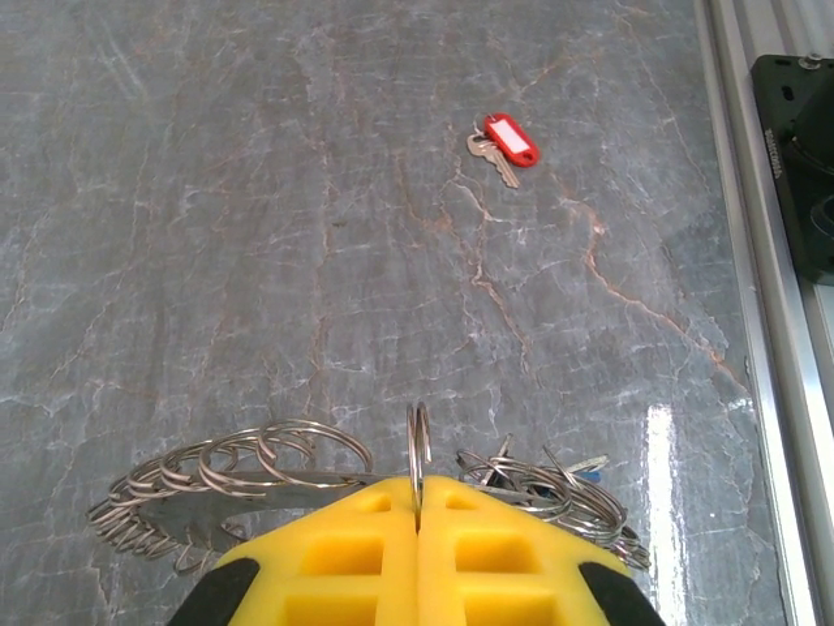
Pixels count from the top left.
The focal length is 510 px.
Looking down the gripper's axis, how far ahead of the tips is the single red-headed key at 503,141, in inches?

11.2 inches

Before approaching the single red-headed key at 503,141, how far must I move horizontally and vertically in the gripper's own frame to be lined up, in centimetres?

right: 5.6 centimetres, then up: 2.7 centimetres

